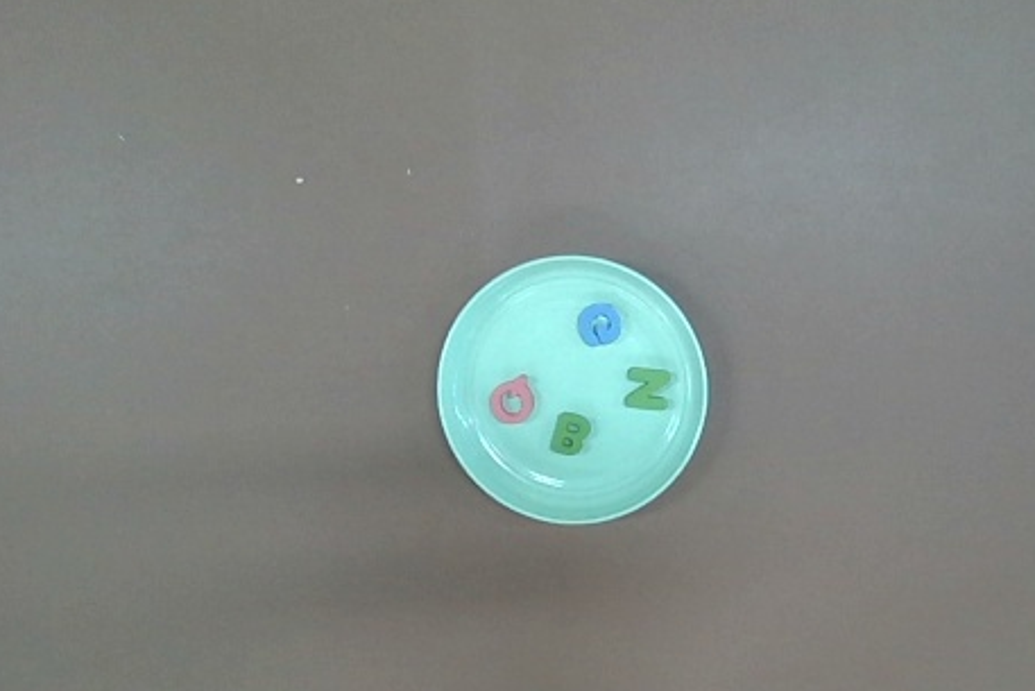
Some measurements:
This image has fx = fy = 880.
is the mint green plate thinner than 400 mm across
(yes/no)
=> yes
In this picture, how far from the camera is the mint green plate? Tell me briefly.
=> Maybe 662 mm.
